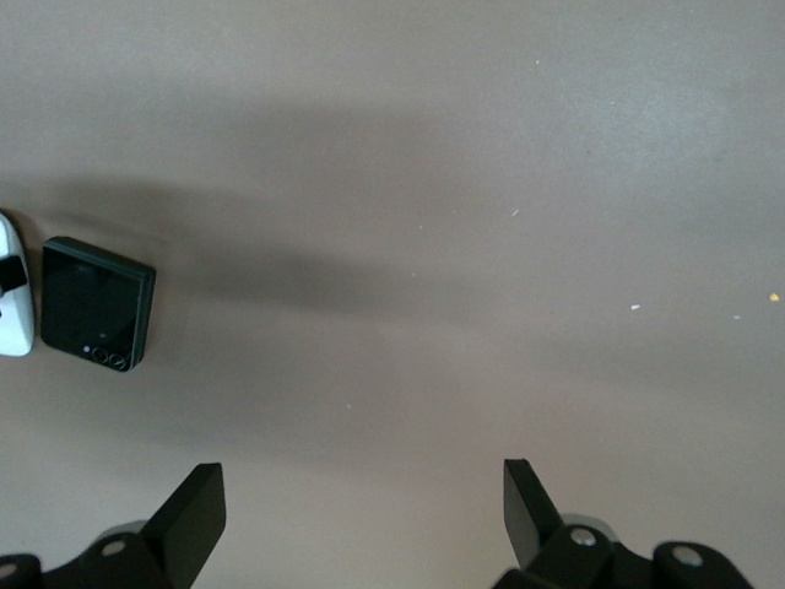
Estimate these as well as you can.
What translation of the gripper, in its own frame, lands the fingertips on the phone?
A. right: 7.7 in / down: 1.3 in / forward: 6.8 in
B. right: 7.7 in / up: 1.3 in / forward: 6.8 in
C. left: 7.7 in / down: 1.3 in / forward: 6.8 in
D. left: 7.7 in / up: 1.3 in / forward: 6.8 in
D
